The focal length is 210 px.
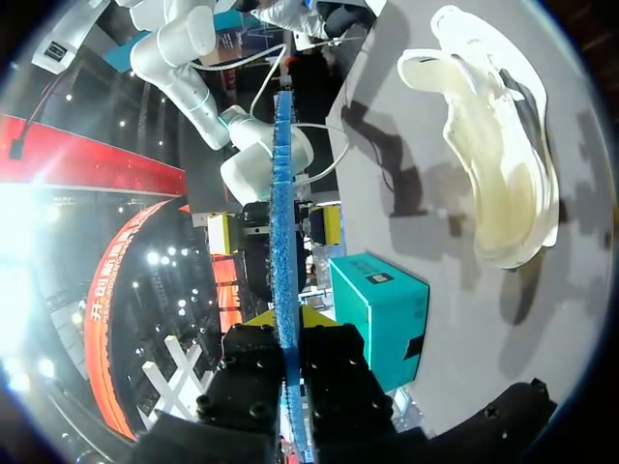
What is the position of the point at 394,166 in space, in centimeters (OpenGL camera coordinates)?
(21.3, 15.2, -43.0)

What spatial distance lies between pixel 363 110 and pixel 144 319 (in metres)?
5.28

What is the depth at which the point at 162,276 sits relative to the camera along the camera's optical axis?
414.2 cm

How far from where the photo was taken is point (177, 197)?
15.293 ft

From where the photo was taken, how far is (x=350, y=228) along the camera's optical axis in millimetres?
864

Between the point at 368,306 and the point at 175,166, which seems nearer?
the point at 368,306

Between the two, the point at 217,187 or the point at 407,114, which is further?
the point at 217,187

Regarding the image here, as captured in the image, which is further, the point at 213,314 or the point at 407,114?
the point at 213,314

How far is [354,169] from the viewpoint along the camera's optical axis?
700 mm

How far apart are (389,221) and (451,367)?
0.39 meters

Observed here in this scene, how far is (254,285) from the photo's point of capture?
0.694 feet

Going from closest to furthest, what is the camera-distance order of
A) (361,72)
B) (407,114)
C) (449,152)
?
(449,152) → (407,114) → (361,72)

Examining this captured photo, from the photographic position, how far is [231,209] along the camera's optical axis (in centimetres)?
237.2

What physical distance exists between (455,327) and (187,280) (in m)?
6.05

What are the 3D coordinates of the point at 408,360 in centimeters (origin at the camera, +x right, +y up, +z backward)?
(24.7, -30.2, -36.3)

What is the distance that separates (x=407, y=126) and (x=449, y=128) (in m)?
0.26

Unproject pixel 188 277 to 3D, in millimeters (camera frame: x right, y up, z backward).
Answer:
(-3266, -1320, -5056)

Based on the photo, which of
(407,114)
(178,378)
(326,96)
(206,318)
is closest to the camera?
(407,114)

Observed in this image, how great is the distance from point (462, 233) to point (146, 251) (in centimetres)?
523.3

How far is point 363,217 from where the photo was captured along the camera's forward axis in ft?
2.29

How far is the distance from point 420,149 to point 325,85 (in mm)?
2431

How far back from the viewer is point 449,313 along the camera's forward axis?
285 millimetres

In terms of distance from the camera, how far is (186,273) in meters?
5.00
